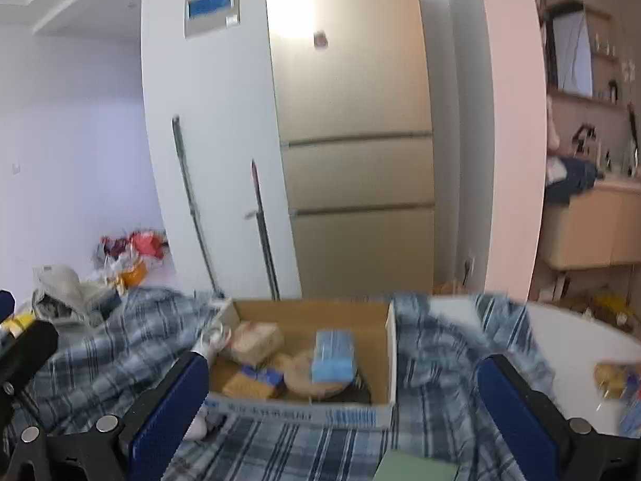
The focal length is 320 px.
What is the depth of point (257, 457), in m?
0.270
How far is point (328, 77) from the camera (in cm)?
93.4
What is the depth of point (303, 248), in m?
1.197
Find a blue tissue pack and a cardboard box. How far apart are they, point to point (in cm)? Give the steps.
Blue tissue pack: pixel (335, 365), depth ≈ 30.3 cm
Cardboard box: pixel (369, 322), depth ≈ 45.0 cm
Gap in the image plane ≈ 4.8 cm
Depth gap = 45.0 − 30.3 = 14.7 cm
Straight-line distance = √(gap in the image plane² + depth gap²) = √(4.8² + 14.7²) = 15.5 cm
